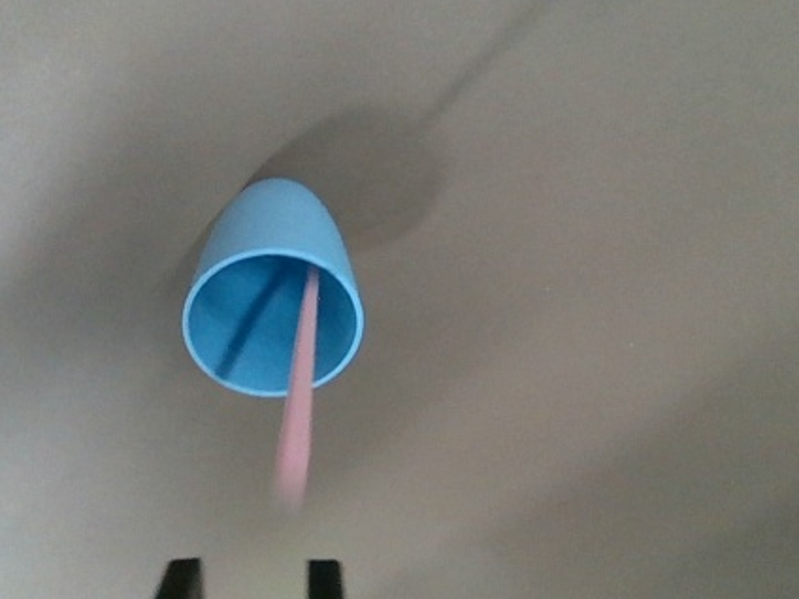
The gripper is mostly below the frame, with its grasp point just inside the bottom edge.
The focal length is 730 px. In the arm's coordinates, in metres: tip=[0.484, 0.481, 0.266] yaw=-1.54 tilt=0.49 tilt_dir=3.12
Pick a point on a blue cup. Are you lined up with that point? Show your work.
Blue cup: pixel (274, 232)
Spot straight below the gripper: (283, 237)
Error right in the image ≈ -0.004 m
Error up in the image ≈ 0.003 m
Image right, in the arm's axes = (cos(yaw), sin(yaw)) = (cos(-1.54), sin(-1.54)) = (0.031, -1.000)
Image up, in the arm's axes = (-sin(yaw), cos(yaw)) = (1.000, 0.031)
Move = error right × image right + error up × image up = -0.004 × (0.031, -1.000) + 0.003 × (1.000, 0.031) = (0.003, 0.004) m
Target = tip + move = (0.484, 0.481) + (0.003, 0.004) = (0.487, 0.485) m
Distance to move = √(0.003² + 0.004²) = 0.005 m
Lined up (within 0.02 m)? 0.005 < 0.02, so yes
